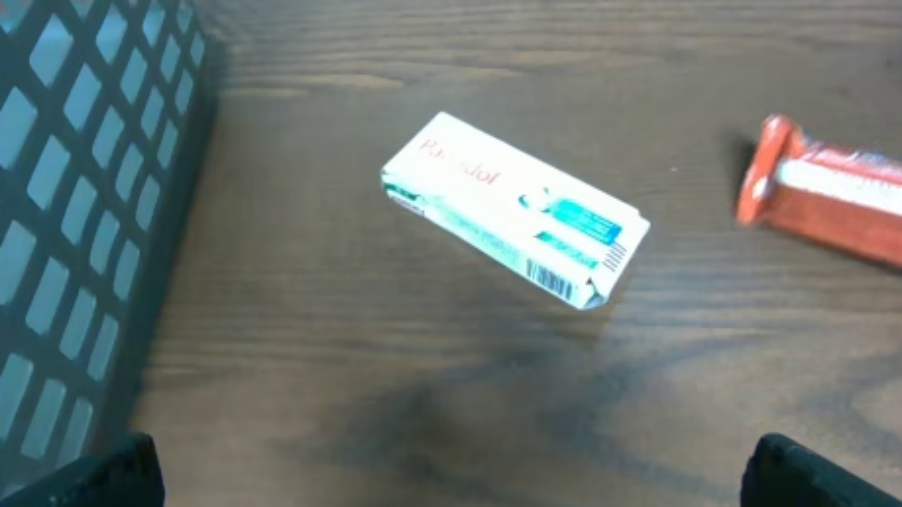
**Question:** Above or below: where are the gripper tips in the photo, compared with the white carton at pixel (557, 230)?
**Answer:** In the photo, the gripper tips are below the white carton at pixel (557, 230).

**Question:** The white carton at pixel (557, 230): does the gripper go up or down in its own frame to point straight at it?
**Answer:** To aim directly at the white carton at pixel (557, 230), the end effector must shift, in its own frame, down.

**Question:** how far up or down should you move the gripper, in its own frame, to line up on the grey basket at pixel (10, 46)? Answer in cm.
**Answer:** The up/down move of the end effector in its own frame that lines it up with the grey basket at pixel (10, 46) is 4.0 centimeters up.

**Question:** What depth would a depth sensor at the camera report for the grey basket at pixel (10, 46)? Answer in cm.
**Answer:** Seen from the camera, the grey basket lies at a depth of 20.0 centimeters.

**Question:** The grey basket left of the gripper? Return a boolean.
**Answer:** true

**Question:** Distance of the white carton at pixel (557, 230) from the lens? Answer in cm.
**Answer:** Relative to the camera, the white carton sits at a depth of 30.0 centimeters.

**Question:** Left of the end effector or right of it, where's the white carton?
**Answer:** Aligning the TCP with the white carton requires a shift to the right.

